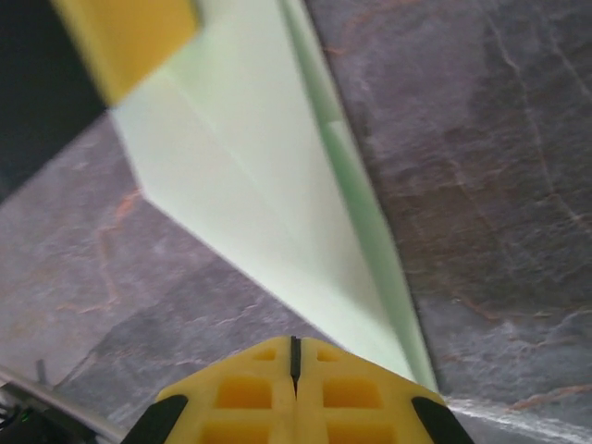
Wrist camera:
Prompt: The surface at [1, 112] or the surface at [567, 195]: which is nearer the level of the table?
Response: surface at [567, 195]

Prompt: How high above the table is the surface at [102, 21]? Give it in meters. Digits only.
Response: 0.035

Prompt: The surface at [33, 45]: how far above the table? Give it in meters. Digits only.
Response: 0.047

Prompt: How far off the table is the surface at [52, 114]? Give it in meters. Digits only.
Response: 0.047

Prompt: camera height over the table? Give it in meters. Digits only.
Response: 0.090

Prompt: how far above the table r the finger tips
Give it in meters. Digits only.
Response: 0.029

